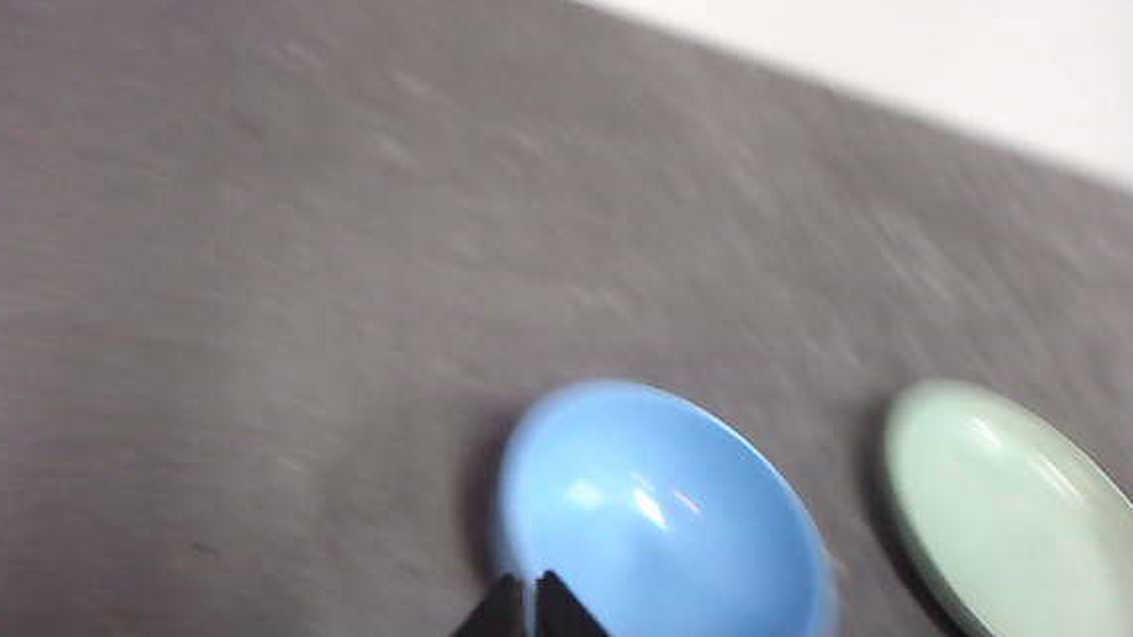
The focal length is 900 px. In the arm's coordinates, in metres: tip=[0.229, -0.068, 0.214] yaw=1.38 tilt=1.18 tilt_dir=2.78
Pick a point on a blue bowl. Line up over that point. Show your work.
Blue bowl: pixel (667, 542)
Going straight down, the gripper lands: below the picture
Error right in the picture ~ 0.133 m
Error up in the picture ~ 0.160 m
Picture right, in the arm's axes = (cos(yaw), sin(yaw)) = (cos(1.38), sin(1.38)) = (0.190, 0.982)
Picture up, in the arm's axes = (-sin(yaw), cos(yaw)) = (-0.982, 0.190)
Move = error right * picture right + error up * picture up = 0.133 * (0.190, 0.982) + 0.160 * (-0.982, 0.190) = (-0.132, 0.161) m
Goal = tip + move = (0.229, -0.068) + (-0.132, 0.161) = (0.097, 0.093) m
Length of the move = sqrt((-0.132)**2 + 0.161**2) = 0.208 m
Lined up to begin with (within 0.02 m)? 0.208 >= 0.02, so no
